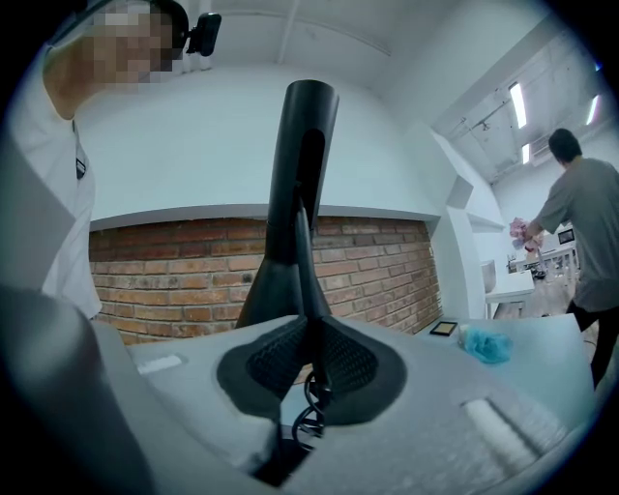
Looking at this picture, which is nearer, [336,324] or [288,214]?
[336,324]

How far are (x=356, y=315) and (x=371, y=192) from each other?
1.793 feet

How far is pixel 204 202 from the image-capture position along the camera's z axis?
390 mm

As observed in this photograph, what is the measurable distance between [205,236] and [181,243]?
4.06 inches

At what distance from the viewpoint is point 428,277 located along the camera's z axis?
2.572 feet

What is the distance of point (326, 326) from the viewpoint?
93 mm

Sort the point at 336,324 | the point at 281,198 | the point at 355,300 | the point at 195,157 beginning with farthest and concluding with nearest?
the point at 355,300 > the point at 195,157 > the point at 281,198 > the point at 336,324

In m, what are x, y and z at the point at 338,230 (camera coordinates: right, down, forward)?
(0.122, -0.066, 0.657)

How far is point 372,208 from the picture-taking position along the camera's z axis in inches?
23.21

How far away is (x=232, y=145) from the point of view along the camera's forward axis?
461mm

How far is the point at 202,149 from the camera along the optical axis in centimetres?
42.2

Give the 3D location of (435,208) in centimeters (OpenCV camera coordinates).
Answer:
(81.6, -24.1, 77.3)

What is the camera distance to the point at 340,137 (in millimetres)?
644

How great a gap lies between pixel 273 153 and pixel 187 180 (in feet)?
1.078

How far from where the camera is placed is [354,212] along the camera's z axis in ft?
1.999

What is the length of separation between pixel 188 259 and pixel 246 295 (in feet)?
0.851

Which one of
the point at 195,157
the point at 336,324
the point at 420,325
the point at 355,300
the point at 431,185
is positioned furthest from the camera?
the point at 431,185

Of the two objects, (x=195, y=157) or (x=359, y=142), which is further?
(x=359, y=142)

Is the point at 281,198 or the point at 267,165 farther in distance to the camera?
the point at 267,165

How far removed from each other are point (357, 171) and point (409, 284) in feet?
2.182

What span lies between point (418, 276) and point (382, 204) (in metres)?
0.513

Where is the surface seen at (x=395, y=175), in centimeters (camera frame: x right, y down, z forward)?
(46.4, -38.5, 69.9)

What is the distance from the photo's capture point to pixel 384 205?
0.608m
